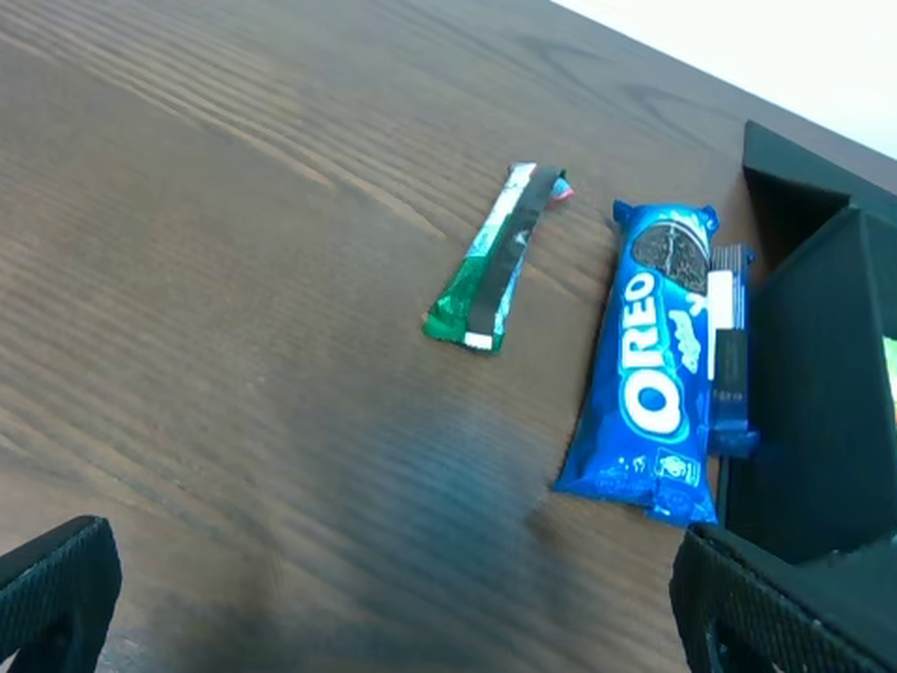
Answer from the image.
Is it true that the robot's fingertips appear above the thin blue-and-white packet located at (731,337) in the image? No.
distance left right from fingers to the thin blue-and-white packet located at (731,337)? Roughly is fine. Right by 16 centimetres.
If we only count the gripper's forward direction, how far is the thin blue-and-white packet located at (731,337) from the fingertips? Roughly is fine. 18 centimetres.
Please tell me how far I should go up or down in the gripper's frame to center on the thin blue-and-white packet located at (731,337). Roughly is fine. Down by 5 centimetres.
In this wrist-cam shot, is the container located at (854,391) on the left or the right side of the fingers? Right.
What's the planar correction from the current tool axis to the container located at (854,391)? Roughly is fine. Right by 17 centimetres; down by 4 centimetres.
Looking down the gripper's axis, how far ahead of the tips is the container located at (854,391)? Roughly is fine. 12 centimetres.
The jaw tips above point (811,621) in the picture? Yes.
